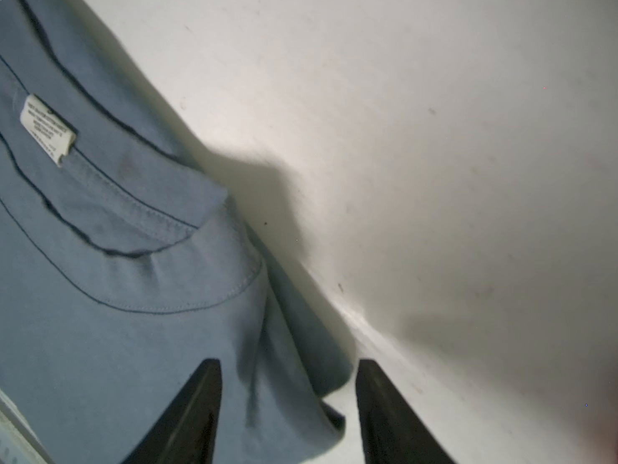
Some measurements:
> Figure out the three-component gripper-frame offset to the sticker. [inches] Use a full sentence.
The displacement from the fingertips to the sticker in the end-effector frame is 4.2 in left, 2.7 in up and 2.4 in forward.
